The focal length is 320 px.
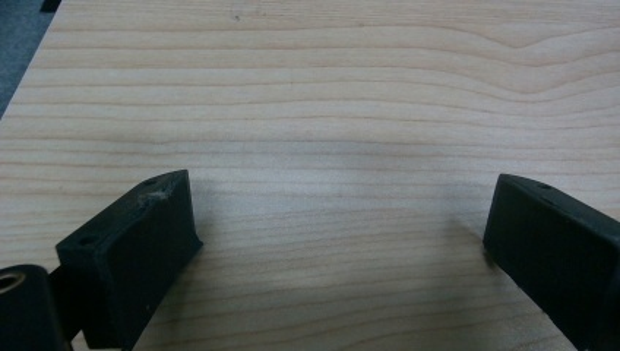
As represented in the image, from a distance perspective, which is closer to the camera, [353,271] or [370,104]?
[353,271]

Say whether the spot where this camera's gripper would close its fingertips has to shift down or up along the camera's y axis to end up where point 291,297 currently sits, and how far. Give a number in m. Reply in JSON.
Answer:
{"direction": "down", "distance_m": 0.028}

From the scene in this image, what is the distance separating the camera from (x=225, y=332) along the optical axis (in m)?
0.09

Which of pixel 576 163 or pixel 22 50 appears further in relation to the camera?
pixel 22 50

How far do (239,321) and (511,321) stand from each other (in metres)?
0.07

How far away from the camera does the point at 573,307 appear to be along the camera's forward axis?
63 millimetres

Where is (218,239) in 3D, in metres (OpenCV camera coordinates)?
(-0.027, 0.020, 0.097)

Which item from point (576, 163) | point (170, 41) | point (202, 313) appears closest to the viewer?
point (202, 313)

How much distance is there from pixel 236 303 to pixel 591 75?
158mm

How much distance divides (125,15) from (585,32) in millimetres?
202

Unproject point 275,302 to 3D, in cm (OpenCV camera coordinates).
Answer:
(-0.9, 3.6, 8.8)

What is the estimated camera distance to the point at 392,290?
90 millimetres

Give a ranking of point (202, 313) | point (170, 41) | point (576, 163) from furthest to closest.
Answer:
1. point (170, 41)
2. point (576, 163)
3. point (202, 313)

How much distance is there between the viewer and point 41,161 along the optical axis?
0.358ft

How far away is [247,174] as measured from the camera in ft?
0.35

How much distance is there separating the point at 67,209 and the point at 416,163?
0.377 feet

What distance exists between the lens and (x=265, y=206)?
0.10 meters

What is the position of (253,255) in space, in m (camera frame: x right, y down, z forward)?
(-0.016, 0.024, 0.095)

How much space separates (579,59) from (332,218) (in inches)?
4.90

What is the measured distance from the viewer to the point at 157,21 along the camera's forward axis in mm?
136

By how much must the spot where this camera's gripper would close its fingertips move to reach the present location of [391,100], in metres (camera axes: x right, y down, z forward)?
(0.020, -0.035, 0.007)

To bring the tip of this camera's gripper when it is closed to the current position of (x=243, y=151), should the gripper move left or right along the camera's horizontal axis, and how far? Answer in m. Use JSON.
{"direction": "left", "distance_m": 0.033}

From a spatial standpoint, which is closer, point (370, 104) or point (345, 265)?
point (345, 265)

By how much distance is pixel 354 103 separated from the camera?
0.12m

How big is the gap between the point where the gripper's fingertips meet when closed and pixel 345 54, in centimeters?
5.8

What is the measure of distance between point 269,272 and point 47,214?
7.4 centimetres

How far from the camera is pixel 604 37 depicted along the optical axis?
135mm
